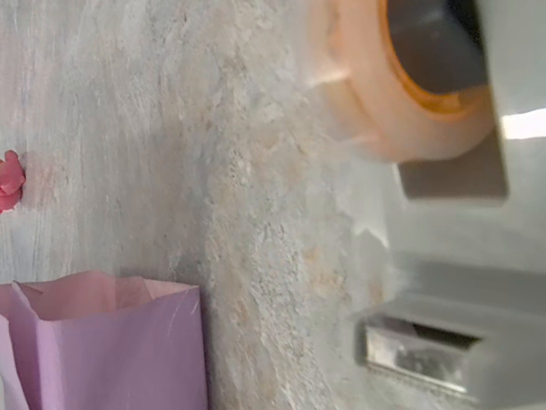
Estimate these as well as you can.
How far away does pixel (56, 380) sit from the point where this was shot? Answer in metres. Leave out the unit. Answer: 0.201
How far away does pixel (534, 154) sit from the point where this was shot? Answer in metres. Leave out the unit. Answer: 0.101
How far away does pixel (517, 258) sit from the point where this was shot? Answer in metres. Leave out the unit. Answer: 0.109
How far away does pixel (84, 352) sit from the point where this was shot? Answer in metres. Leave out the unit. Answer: 0.206
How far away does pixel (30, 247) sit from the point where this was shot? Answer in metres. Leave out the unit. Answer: 0.553
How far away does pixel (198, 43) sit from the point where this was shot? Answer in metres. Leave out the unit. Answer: 0.261
